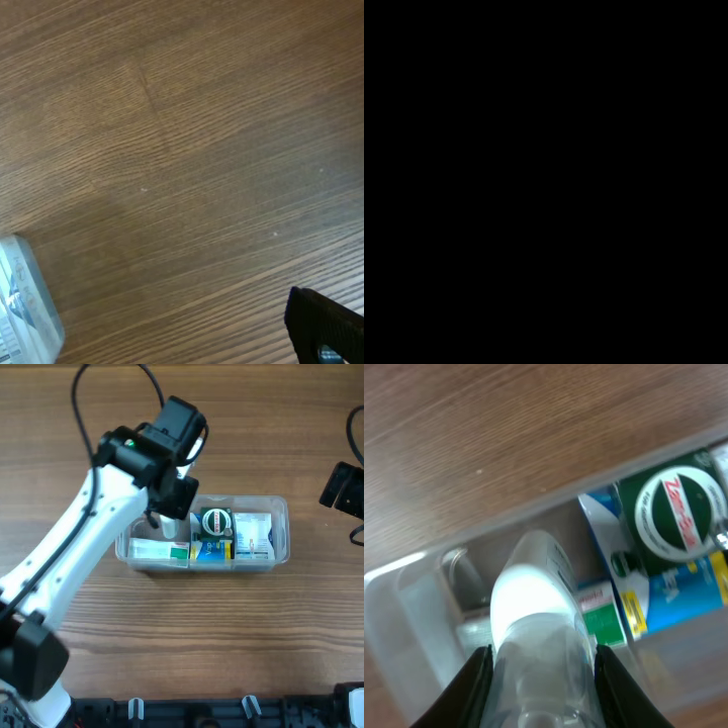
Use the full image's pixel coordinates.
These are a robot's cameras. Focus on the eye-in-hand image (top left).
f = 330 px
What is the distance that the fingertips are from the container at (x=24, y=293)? 7.9 in
